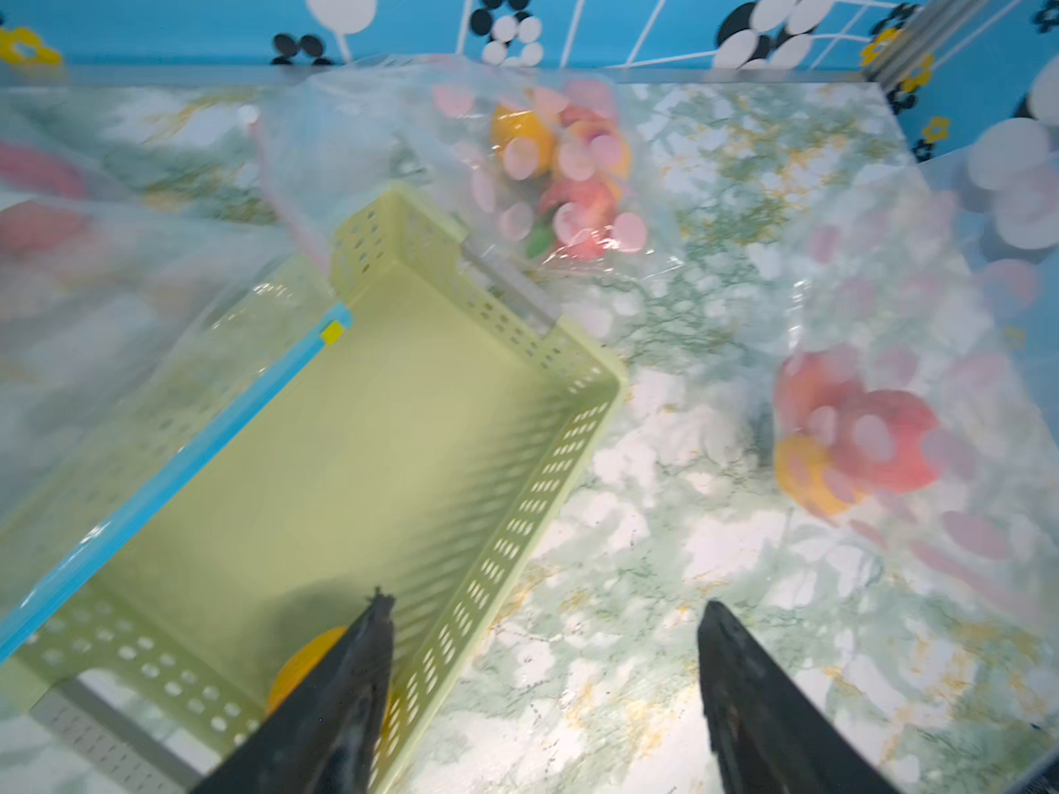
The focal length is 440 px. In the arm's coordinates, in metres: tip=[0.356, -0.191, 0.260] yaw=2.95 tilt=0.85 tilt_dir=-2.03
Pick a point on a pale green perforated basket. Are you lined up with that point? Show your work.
Pale green perforated basket: at (400, 475)
Where the gripper would land, going straight down: (441, 567)
Offset right in the image ≈ -0.034 m
Offset up in the image ≈ 0.061 m
Image right, in the arm's axes = (cos(yaw), sin(yaw)) = (cos(2.95), sin(2.95)) = (-0.982, 0.190)
Image up, in the arm's axes = (-sin(yaw), cos(yaw)) = (-0.190, -0.982)
Move = offset right × image right + offset up × image up = -0.034 × (-0.982, 0.190) + 0.061 × (-0.190, -0.982) = (0.022, -0.066) m
Goal = tip + move = (0.356, -0.191) + (0.022, -0.066) = (0.378, -0.257) m
Distance to move = √(0.022² + (-0.066)²) = 0.070 m
Lined up (within 0.02 m)? 0.070 ≥ 0.02, so no
